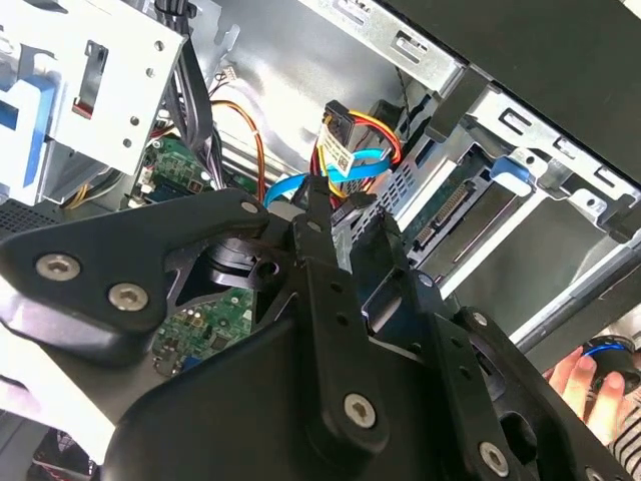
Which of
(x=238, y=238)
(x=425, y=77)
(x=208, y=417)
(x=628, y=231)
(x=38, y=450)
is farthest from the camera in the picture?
(x=38, y=450)

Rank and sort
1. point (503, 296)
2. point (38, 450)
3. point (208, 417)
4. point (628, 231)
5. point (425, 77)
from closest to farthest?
1. point (208, 417)
2. point (425, 77)
3. point (628, 231)
4. point (503, 296)
5. point (38, 450)

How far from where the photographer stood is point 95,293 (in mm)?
64

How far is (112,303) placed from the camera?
64 mm

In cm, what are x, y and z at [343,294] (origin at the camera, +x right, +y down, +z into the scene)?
(0.6, 1.2, 9.0)

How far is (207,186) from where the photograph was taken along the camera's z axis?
0.320 metres

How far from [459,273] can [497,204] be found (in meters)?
0.038

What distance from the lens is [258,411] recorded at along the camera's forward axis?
0.063 metres

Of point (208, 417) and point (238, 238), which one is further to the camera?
point (238, 238)

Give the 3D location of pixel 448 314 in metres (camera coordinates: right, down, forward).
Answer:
(0.038, 0.022, 0.115)

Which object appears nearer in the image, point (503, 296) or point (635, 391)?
point (503, 296)

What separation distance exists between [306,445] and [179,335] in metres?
0.389

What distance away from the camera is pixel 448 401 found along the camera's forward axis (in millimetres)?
74

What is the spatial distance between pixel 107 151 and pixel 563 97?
169 mm

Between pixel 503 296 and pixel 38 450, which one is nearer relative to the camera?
pixel 503 296

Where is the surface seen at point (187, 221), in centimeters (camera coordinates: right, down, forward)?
(-3.0, -0.4, 9.2)

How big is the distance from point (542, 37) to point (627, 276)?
0.110 meters

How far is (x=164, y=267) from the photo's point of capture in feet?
0.253

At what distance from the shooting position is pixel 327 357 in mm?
70

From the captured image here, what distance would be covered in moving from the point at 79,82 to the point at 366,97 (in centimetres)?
20.5

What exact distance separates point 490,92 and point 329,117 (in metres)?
0.072

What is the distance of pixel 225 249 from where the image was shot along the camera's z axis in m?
0.103

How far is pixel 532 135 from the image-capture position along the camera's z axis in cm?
14.2
